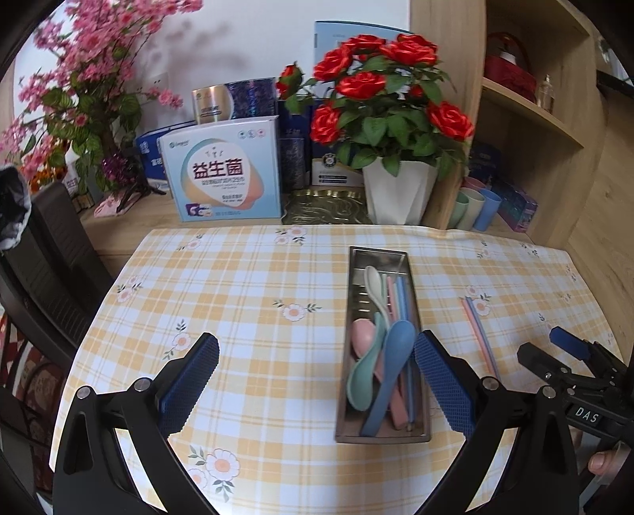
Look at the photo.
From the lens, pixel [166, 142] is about 423 millimeters away.
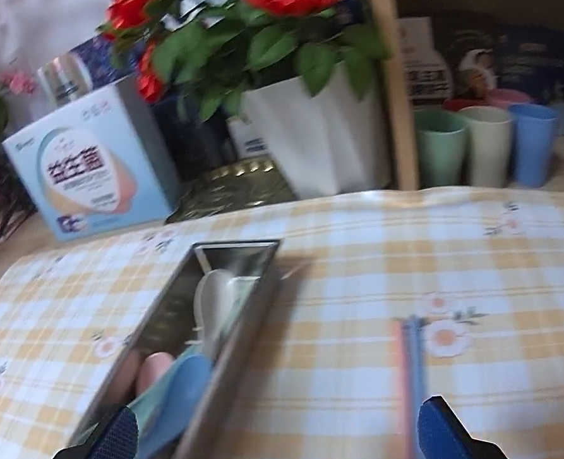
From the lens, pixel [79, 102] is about 512 millimeters away.
